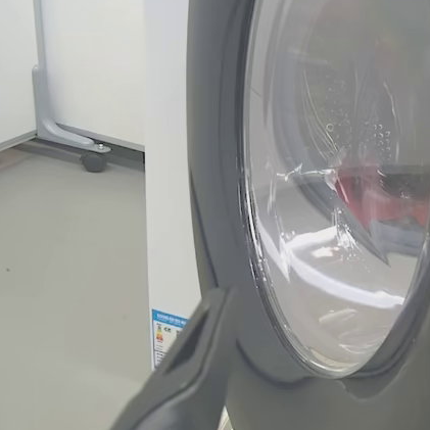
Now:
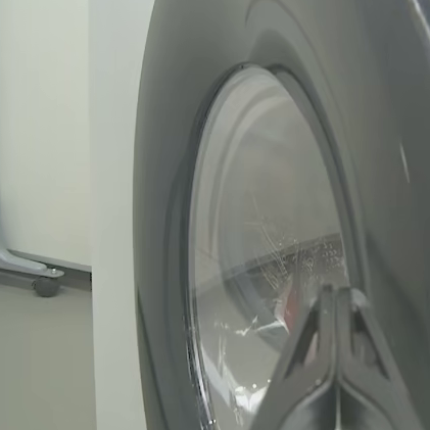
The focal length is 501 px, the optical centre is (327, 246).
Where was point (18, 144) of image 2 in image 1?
[63, 12]
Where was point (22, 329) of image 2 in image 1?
[72, 200]
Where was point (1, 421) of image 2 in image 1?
[55, 279]
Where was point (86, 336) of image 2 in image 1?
[132, 211]
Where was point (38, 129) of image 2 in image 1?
out of view
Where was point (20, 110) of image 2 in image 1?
out of view
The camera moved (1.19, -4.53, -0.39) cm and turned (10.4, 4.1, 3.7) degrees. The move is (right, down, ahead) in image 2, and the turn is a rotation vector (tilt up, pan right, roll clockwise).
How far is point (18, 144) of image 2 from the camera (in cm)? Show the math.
In image 1: (63, 12)
Lens distortion: too large to triangulate
Depth ≈ 115.0 cm
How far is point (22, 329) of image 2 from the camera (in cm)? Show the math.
In image 1: (72, 200)
Lens distortion: too large to triangulate
Depth ≈ 108.8 cm
